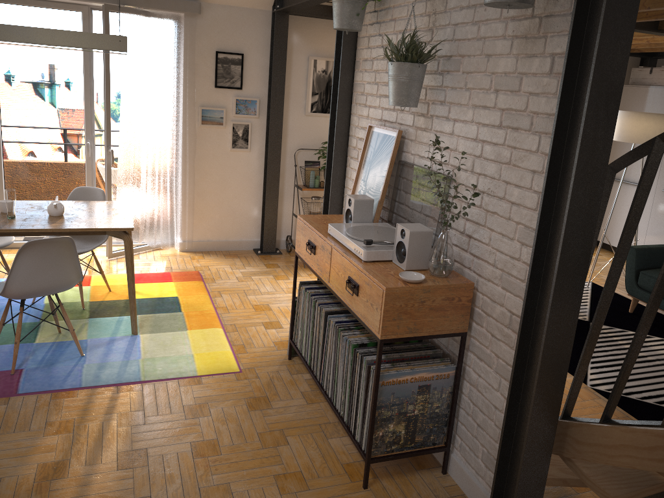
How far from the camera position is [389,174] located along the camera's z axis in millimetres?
3146

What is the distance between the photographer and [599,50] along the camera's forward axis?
5.78ft

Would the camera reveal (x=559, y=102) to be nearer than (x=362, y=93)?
Yes

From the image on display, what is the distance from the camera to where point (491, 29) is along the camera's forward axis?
2409 mm

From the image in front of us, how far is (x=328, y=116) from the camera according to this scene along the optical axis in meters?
5.90

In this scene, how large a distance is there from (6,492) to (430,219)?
221 centimetres

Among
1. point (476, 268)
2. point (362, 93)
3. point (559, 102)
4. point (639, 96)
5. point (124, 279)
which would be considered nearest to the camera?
point (559, 102)

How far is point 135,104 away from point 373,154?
277 cm

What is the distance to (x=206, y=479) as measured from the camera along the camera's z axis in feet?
8.40

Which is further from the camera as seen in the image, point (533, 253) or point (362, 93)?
point (362, 93)

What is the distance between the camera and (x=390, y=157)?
3184 mm

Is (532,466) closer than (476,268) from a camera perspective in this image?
Yes

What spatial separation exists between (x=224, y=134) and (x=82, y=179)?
142 cm

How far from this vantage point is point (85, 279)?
187 inches

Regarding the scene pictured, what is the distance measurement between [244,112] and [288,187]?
2.93ft

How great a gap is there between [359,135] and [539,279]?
1919mm

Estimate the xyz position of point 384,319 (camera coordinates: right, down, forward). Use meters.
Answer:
(0.22, 0.39, 2.38)

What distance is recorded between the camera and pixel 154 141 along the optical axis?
209 inches

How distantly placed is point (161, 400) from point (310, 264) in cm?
110

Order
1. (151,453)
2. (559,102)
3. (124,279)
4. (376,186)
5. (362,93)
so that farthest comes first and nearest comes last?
(124,279) → (362,93) → (376,186) → (151,453) → (559,102)

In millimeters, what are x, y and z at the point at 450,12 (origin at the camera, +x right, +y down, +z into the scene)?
(558, -999, 2709)

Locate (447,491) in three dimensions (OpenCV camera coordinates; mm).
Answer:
(523, 1211, 2610)

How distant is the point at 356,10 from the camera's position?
335 centimetres
